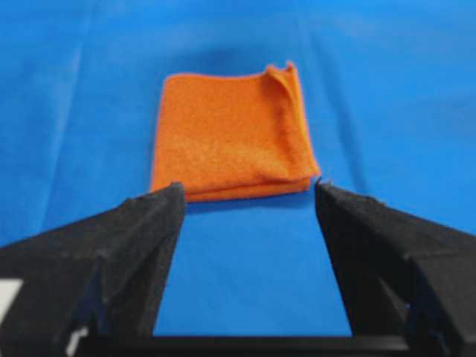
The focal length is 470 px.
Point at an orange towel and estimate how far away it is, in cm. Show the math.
Position in the image: (232, 139)
Edge pixels: (155, 141), (306, 126)
Span in pixels = sqrt((306 - 155)^2 + (141 - 126)^2) = 152 px
Actual span ≈ 14.3 cm
Depth = focal length * actual span / span in pixels = 470 * 14.3 / 152 = 44.2 cm
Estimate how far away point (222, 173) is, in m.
0.416
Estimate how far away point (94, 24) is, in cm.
59.4
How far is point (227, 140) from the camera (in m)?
0.439
